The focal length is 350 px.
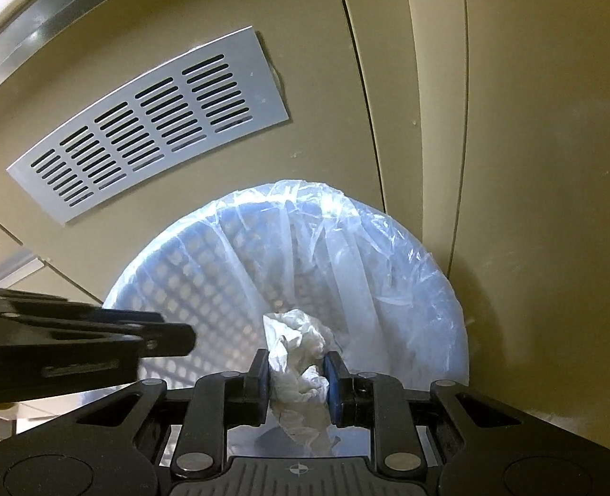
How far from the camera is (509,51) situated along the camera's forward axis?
0.391 ft

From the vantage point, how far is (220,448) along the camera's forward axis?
0.190 ft

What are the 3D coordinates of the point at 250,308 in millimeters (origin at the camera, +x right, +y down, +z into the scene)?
(-49, 54, 315)

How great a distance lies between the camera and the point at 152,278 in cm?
25.1

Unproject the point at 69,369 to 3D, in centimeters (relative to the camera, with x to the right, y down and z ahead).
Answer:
(-7.8, 3.9, 9.4)

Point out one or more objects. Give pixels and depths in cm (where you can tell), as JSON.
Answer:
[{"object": "blue mesh bin", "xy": [185, 288]}, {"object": "crumpled white tissue", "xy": [299, 364], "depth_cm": 12.5}]

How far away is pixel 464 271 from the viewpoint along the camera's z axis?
286 millimetres

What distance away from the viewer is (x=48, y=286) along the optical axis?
336 mm

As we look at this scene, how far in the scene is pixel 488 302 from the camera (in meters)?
0.24

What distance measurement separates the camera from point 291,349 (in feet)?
0.42

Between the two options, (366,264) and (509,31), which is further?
(366,264)

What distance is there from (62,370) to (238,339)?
23.9cm

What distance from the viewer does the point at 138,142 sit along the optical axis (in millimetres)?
239

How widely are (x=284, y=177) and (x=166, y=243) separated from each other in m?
0.11

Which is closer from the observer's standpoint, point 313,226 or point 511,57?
point 511,57

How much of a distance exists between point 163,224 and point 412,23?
266 millimetres

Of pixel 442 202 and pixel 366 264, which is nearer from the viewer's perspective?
pixel 366 264

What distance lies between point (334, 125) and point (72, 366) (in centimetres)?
24.0
